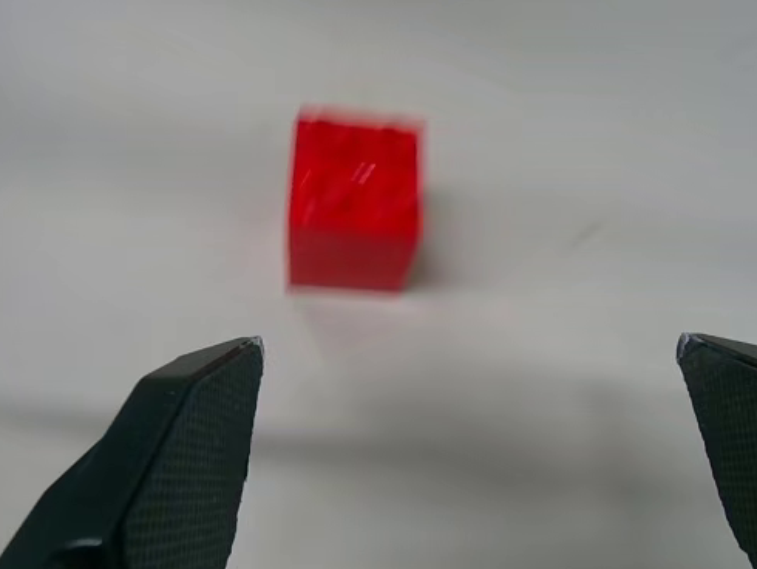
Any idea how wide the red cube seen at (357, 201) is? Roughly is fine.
3 cm
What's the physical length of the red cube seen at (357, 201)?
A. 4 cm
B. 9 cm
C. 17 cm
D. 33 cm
A
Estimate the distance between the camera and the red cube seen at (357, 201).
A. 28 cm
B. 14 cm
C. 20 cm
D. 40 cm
B
